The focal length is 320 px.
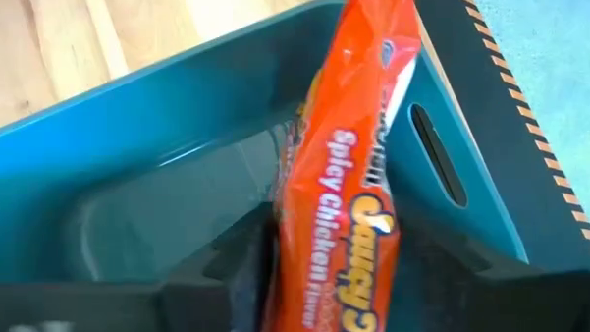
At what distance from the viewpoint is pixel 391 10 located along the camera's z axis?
0.269 ft

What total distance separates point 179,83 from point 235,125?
0.060 metres

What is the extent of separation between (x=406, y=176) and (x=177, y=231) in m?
0.129

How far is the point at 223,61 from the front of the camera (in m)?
0.122

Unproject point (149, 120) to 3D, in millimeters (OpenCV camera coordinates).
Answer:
(-63, -20, 139)

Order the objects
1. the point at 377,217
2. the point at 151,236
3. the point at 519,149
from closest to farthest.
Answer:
the point at 377,217, the point at 151,236, the point at 519,149

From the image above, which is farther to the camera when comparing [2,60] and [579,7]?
[579,7]

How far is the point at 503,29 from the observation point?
105.0cm

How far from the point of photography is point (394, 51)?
8.3 cm

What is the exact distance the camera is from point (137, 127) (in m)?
0.140

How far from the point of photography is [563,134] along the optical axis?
1017mm

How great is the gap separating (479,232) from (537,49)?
4.069 ft

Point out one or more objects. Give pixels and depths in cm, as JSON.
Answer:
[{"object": "blue-grey tray", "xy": [130, 158], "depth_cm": 16.5}, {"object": "orange-red Maruchan noodle packet", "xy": [348, 158], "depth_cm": 7.9}]

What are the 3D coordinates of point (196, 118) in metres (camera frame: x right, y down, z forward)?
(-0.048, -0.023, 0.157)

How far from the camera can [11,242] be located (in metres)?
0.143

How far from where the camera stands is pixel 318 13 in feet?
0.387

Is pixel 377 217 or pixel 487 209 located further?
pixel 487 209

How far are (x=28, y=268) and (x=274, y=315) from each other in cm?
13.9
